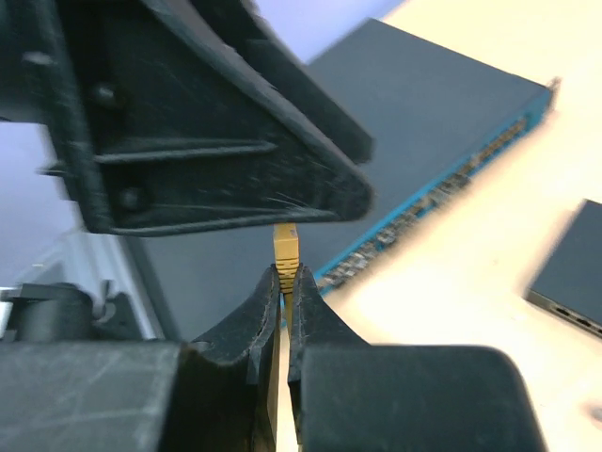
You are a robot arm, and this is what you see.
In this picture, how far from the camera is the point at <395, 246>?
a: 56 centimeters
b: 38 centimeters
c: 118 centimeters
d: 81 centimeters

b: 38 centimeters

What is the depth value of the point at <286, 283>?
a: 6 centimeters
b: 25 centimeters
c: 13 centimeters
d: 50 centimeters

c: 13 centimeters

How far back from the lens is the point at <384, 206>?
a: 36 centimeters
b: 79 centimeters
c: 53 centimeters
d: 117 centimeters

a: 36 centimeters

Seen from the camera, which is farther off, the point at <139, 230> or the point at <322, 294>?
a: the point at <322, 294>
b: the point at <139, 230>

a: the point at <322, 294>

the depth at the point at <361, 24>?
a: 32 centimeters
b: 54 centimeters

b: 54 centimeters

